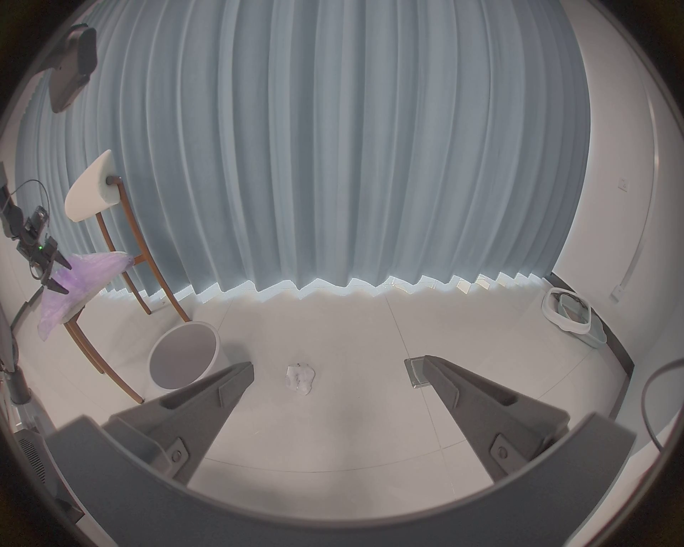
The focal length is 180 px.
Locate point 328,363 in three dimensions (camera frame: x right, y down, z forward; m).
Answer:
(-0.045, 0.320, 0.619)

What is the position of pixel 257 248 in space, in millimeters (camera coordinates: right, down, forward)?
(-378, -118, 789)

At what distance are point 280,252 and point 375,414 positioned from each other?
783 millimetres

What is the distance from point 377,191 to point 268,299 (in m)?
0.722

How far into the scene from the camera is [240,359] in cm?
60.5

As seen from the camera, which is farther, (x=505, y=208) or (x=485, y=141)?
(x=505, y=208)

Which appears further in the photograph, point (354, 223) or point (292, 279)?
point (292, 279)

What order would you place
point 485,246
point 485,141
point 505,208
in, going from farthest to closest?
point 485,246 > point 505,208 > point 485,141

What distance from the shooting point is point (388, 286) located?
3.224ft

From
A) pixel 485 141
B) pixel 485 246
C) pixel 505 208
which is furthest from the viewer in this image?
pixel 485 246

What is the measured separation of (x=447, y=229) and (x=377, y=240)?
0.352m

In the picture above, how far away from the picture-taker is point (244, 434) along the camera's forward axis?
395 millimetres

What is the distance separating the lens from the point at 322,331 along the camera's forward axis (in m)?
0.742

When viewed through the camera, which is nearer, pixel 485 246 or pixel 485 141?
pixel 485 141

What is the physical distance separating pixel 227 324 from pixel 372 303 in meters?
0.683

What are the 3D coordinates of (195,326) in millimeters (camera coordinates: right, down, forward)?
(-433, 154, 448)

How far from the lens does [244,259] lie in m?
0.878

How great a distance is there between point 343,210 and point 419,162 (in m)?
0.371

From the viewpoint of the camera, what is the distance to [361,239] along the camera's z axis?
82.6 centimetres

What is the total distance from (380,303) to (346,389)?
0.442m

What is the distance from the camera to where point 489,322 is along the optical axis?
73.9 centimetres

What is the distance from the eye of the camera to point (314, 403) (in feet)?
1.638

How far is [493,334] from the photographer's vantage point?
677 millimetres
